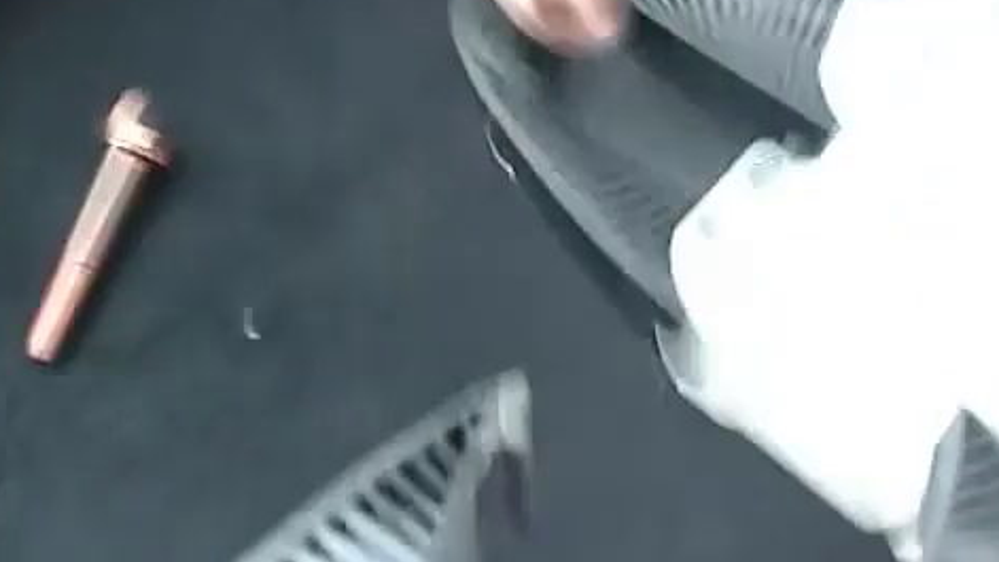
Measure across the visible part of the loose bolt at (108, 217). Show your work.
True size ≈ 7.8 cm
Edges: (56, 360), (147, 113)
Size in pixels = sqrt((147 - 56)^2 + (360 - 113)^2) = 263 px
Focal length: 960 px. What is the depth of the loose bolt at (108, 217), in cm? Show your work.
Depth = focal length * true size / size in pixels = 960 * 7.8 / 263 = 28.5 cm
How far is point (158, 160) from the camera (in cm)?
28.9
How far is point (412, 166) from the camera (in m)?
0.305
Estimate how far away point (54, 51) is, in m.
0.299
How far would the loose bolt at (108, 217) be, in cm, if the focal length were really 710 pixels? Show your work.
Depth = focal length * true size / size in pixels = 710 * 7.8 / 263 = 21.1 cm
